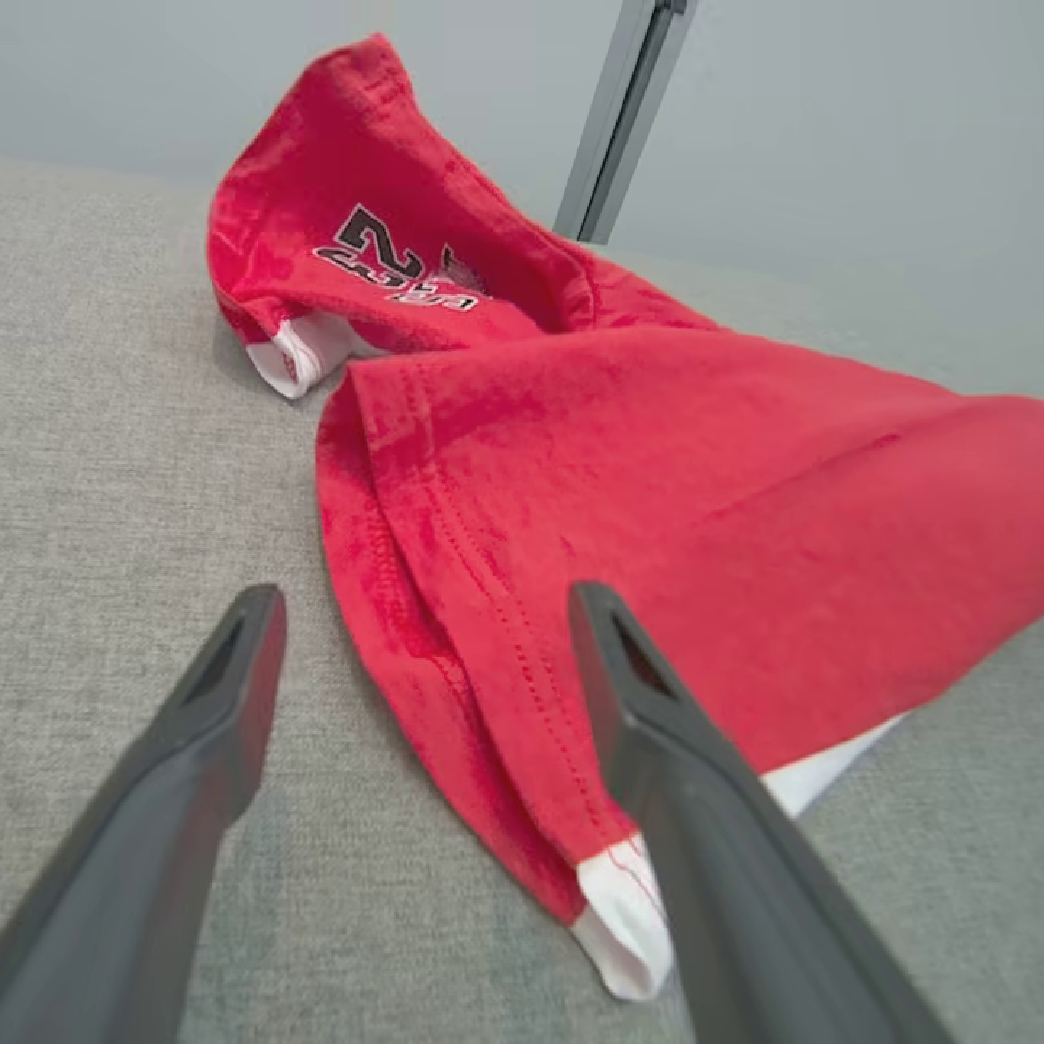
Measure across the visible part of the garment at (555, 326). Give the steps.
Physical size: about 23.4 cm
Edge pixels: (310, 67), (914, 705)
Size in pixels = sqrt((914 - 310)^2 + (705 - 67)^2) = 879 px
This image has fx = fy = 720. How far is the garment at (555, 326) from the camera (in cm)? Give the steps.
Depth = focal length * physical size / size in pixels = 720 * 23.4 / 879 = 19.2 cm
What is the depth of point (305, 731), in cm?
14.7
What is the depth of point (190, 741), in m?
0.078
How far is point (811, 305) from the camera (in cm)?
40.8
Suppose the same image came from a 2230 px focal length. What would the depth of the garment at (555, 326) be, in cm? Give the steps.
Depth = focal length * physical size / size in pixels = 2230 * 23.4 / 879 = 59.4 cm
